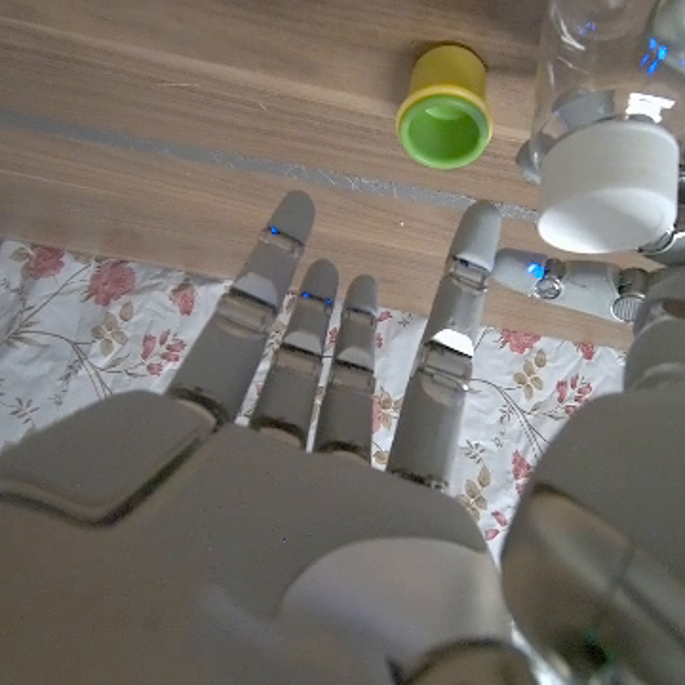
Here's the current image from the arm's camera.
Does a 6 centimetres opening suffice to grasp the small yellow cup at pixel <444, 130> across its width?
Yes.

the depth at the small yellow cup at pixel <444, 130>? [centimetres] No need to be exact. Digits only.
24

